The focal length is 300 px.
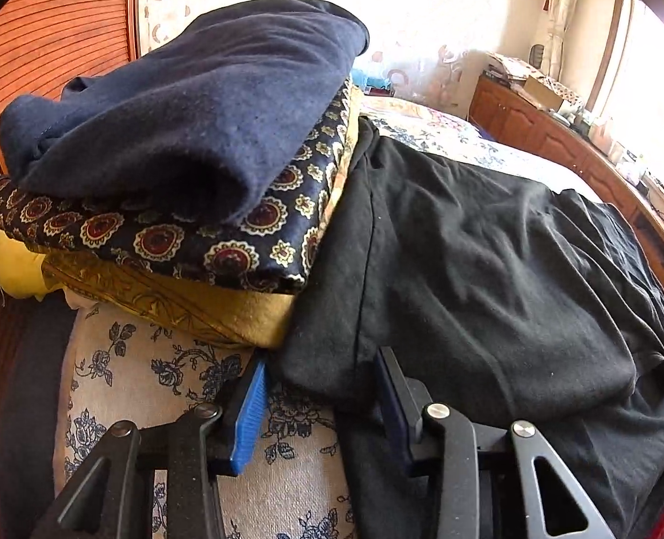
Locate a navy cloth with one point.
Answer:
(195, 91)

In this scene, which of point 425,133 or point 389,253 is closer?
point 389,253

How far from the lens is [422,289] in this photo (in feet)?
0.46

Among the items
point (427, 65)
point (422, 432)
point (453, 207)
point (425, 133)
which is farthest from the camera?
point (427, 65)

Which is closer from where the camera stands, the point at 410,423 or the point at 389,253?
the point at 410,423

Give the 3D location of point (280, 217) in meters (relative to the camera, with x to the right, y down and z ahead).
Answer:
(-0.015, -0.015, 0.085)

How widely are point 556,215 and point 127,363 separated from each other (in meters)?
0.36

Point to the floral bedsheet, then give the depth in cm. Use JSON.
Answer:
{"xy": [281, 512], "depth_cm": 7.8}

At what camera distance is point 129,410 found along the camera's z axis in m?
0.09

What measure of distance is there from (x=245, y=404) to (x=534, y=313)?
153 millimetres

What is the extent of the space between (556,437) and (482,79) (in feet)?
7.59

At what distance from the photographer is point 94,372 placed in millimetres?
96

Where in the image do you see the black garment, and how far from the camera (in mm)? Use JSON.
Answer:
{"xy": [473, 269], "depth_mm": 150}

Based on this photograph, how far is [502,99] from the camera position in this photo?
1.48 metres

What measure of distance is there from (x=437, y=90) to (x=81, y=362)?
219.8cm

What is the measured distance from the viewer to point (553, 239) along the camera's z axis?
0.19 m

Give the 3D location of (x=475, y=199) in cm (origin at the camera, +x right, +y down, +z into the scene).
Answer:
(10.9, -5.5, 20.4)

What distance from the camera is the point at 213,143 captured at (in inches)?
2.17

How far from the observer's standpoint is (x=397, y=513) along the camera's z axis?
0.08 m

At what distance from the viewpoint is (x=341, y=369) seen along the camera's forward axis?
0.11 metres
